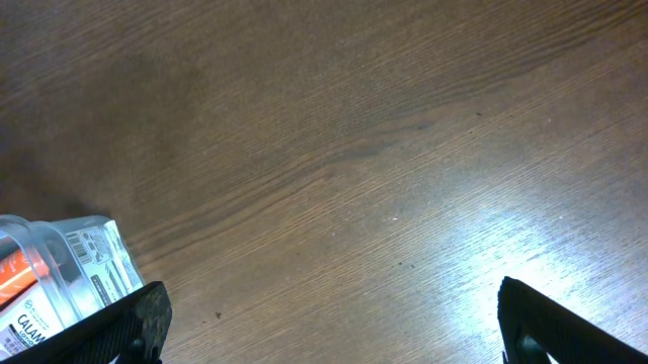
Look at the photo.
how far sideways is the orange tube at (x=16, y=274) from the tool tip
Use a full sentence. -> Centering the tool tip on the orange tube at (x=16, y=274) calls for a sideways translation of 23.1 cm to the left.
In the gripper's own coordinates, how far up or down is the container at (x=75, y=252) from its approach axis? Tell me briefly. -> It's 5.9 cm down in the gripper's frame.
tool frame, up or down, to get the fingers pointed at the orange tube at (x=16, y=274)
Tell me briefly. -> Move down.
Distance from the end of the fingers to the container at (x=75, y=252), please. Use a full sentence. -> The distance separating the container at (x=75, y=252) from the fingertips is 19.9 cm.
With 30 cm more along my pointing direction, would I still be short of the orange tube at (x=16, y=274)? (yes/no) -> No
